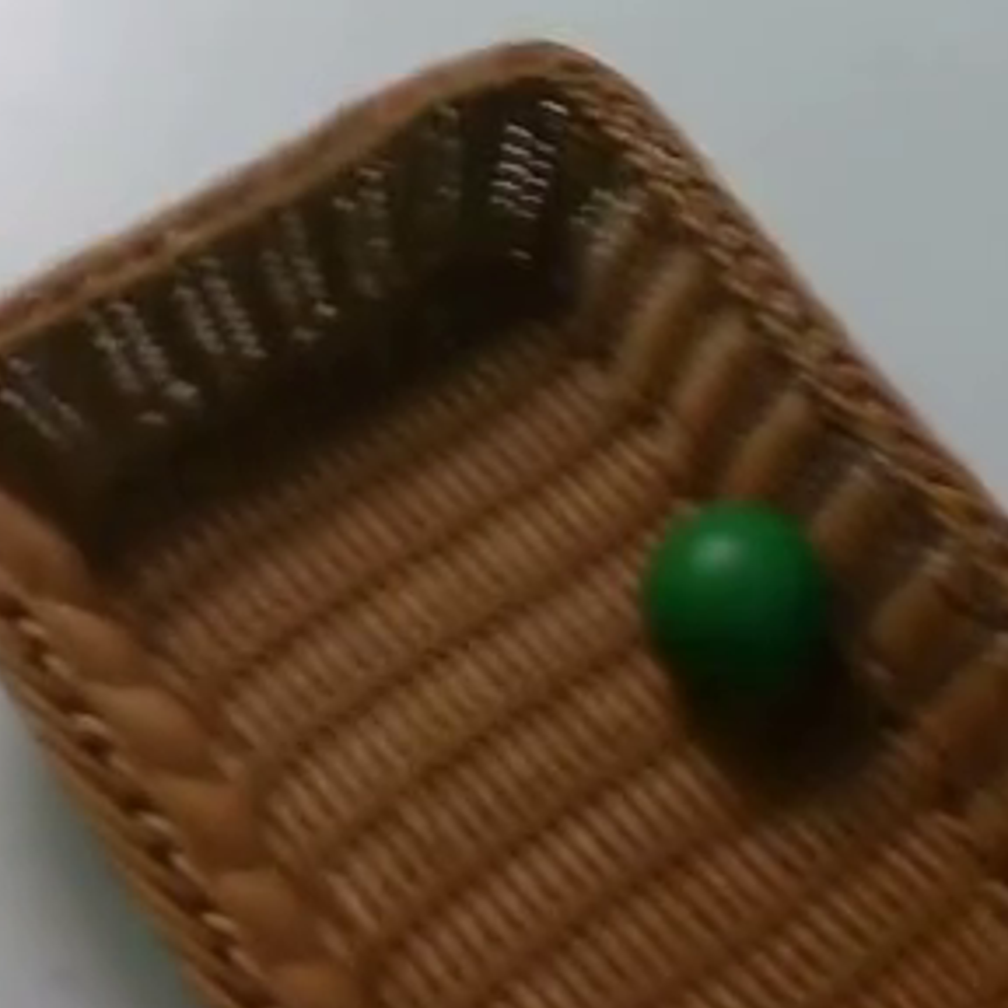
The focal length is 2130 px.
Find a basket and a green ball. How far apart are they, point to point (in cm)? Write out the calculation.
Basket: at (295, 488), depth ~ 53.3 cm
Green ball: at (733, 582), depth ~ 50.2 cm
Offset across the image ~ 10.8 cm
Depth offset = 53.3 - 50.2 = 3.1 cm
Distance = sqrt(offset across the image**2 + depth offset**2) = sqrt(10.8**2 + 3.1**2) = 11.2 cm
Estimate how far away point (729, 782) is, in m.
0.507
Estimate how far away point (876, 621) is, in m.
0.508
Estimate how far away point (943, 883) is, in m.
0.500
